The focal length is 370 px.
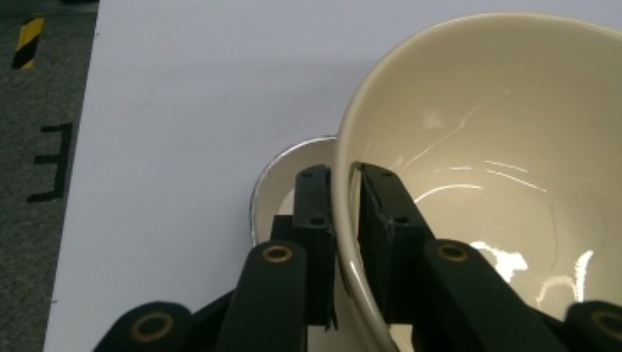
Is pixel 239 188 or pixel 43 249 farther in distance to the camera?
pixel 43 249

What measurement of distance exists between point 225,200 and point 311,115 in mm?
55

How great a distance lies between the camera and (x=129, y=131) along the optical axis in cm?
15.3

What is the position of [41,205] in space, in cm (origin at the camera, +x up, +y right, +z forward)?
(-6.3, -57.8, 77.3)

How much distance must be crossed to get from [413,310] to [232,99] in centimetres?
12.3

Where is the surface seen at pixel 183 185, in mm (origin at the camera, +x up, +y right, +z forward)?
(-4, -50, 144)

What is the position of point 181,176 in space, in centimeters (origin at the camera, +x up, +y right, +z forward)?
(0.0, -5.1, 14.5)

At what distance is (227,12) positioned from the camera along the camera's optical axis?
0.19 meters

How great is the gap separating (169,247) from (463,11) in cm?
20.0

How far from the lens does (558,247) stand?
5.13 inches

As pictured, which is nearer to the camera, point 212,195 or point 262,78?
point 212,195

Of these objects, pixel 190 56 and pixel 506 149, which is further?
pixel 190 56

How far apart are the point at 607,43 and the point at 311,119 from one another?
10.4cm

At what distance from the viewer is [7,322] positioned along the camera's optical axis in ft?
2.19

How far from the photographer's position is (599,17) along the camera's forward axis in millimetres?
219

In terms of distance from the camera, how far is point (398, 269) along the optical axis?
74mm

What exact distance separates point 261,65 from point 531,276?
0.14 m

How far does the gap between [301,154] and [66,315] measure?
0.10 m

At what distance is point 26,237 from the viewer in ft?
2.43

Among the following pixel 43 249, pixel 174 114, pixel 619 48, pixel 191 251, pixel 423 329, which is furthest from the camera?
pixel 43 249

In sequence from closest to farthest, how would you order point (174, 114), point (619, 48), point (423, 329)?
point (423, 329) < point (619, 48) < point (174, 114)

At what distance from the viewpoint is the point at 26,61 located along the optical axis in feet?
3.11

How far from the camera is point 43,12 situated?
1030 millimetres
